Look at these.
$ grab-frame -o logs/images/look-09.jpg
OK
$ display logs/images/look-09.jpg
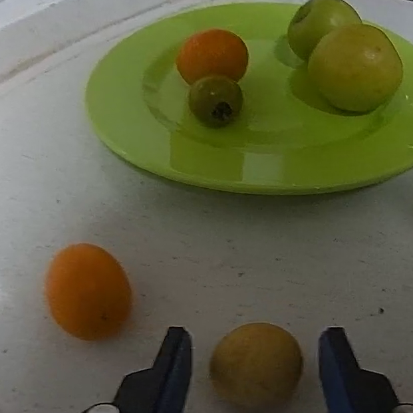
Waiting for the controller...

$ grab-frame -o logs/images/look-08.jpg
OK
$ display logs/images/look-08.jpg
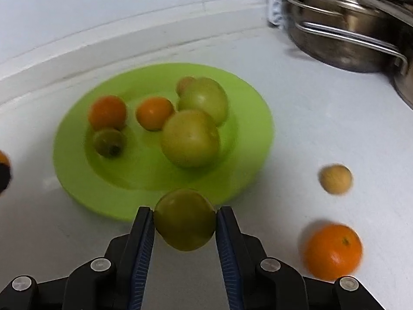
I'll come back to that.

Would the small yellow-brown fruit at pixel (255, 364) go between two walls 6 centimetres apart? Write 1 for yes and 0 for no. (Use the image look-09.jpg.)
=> 1
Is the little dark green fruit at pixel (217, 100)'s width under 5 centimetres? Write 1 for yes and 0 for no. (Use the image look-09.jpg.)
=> 1
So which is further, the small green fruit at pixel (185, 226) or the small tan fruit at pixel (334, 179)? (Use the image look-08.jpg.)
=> The small tan fruit.
